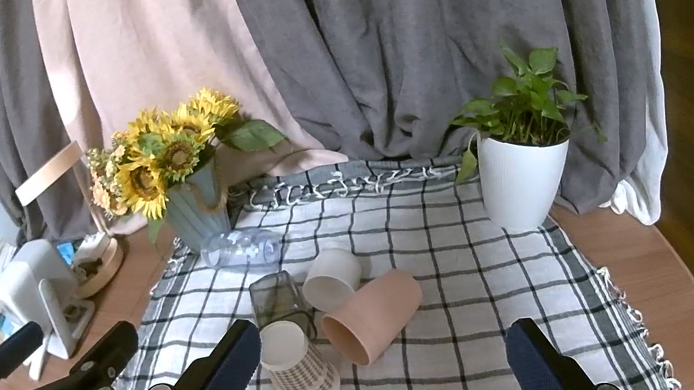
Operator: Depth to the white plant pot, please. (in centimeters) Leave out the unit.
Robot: 43.4
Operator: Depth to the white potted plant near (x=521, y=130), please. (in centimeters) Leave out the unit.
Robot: 44.5
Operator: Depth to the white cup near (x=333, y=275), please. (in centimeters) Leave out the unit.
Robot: 39.1
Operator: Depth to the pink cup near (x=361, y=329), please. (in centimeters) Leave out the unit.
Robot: 32.5
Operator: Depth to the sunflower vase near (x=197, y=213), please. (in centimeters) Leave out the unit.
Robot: 50.2
